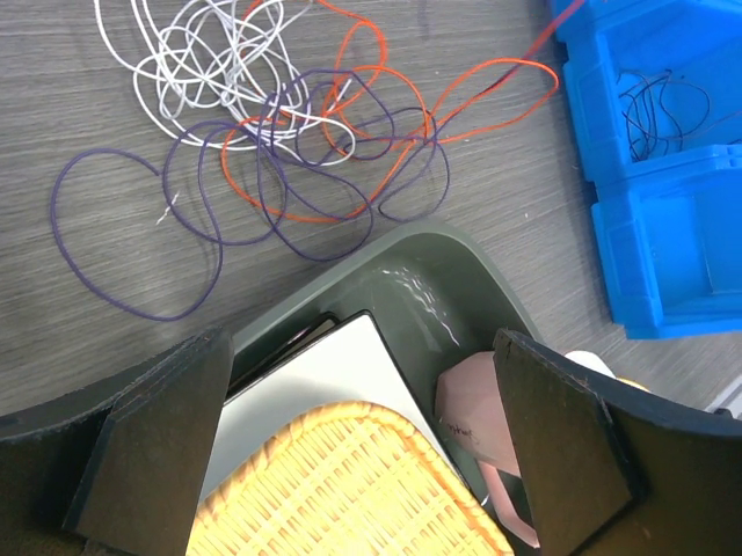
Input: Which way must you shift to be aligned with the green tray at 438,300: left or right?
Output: right
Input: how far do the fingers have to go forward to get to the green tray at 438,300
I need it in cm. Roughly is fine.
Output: 13
